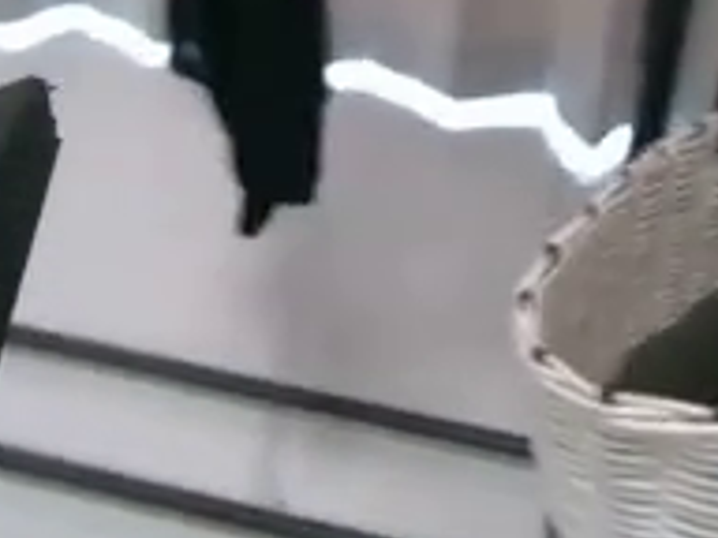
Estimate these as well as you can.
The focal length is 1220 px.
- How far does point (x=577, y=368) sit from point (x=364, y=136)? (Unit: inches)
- 31.9 in
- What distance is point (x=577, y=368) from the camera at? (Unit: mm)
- 676 mm
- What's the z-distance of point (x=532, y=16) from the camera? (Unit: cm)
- 145.4 cm
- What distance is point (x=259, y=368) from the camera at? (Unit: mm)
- 1162 mm
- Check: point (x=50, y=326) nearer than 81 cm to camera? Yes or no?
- no
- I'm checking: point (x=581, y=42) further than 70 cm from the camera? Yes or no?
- yes
